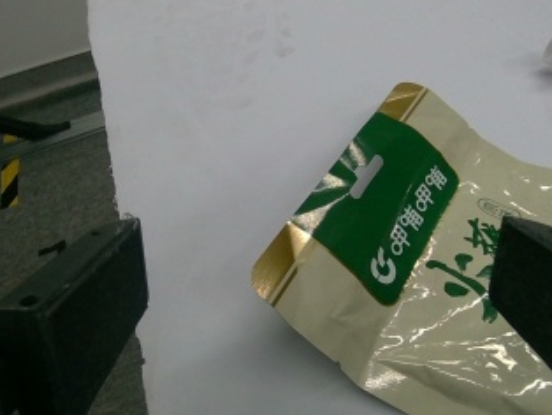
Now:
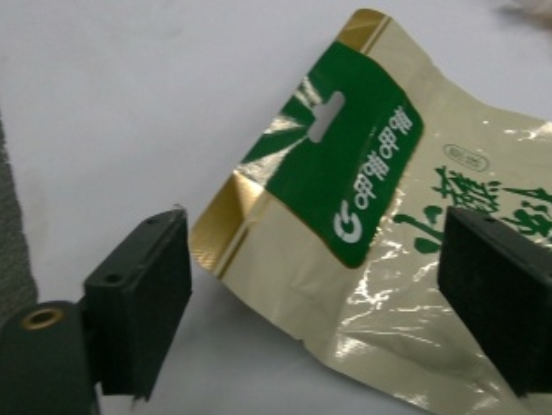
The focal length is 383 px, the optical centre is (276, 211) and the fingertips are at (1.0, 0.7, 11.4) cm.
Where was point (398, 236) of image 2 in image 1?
[429, 280]
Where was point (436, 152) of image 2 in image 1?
[470, 205]
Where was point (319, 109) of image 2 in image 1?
[360, 171]
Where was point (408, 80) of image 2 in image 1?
[444, 142]
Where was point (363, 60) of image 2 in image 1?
[401, 127]
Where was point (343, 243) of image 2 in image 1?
[379, 283]
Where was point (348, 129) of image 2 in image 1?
[386, 186]
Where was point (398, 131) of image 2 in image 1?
[433, 187]
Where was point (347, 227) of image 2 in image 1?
[382, 270]
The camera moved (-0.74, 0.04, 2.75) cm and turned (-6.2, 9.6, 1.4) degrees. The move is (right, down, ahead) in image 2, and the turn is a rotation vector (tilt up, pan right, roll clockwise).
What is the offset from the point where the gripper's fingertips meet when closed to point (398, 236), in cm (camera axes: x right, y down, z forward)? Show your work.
In image 1: (429, 280)
Lens distortion: small
With the camera's turn undone = (429, 280) rotated by (6.2, -9.6, -1.4) degrees = (358, 233)
Parallax in x = 358 - 398 = -40 px
Pixels from centre = 358 - 276 = 82 px
Depth = (focal length * move right - pixels from centre * move ahead) / parallax = (383 * (-0.74) - 82 * 2.75) / (-40) = (-283.42 - 225.5) / (-40) = -508.92 / (-40) = 12.7 cm
Right of the camera = (x - centre x) * depth / focal length = (398 - 276) * 12.7 / 383 = 4.0 cm
Down from the camera = (y - centre y) * depth / focal length = (236 - 211) * 12.7 / 383 = 0.8 cm
Offset = (right, down, depth) - fingertips = (4.0, 0.8, 12.7) - (1.0, 0.7, 11.4) = (3.0, 0.1, 1.3) cm
Between the fingers? maybe
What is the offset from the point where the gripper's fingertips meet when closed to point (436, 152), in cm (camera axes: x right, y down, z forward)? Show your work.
In image 1: (470, 205)
Lens distortion: small
With the camera's turn undone = (470, 205) rotated by (6.2, -9.6, -1.4) degrees = (395, 161)
Parallax in x = 395 - 436 = -41 px
Pixels from centre = 395 - 276 = 119 px
Depth = (focal length * move right - pixels from centre * move ahead) / parallax = (383 * (-0.74) - 119 * 2.75) / (-41) = (-283.42 - 327.25) / (-41) = -610.67 / (-41) = 14.9 cm
Right of the camera = (x - centre x) * depth / focal length = (436 - 276) * 14.9 / 383 = 6.2 cm
Down from the camera = (y - centre y) * depth / focal length = (152 - 211) * 14.9 / 383 = -2.3 cm
Offset = (right, down, depth) - fingertips = (6.2, -2.3, 14.9) - (1.0, 0.7, 11.4) = (5.2, -3.0, 3.5) cm
Between the fingers? no
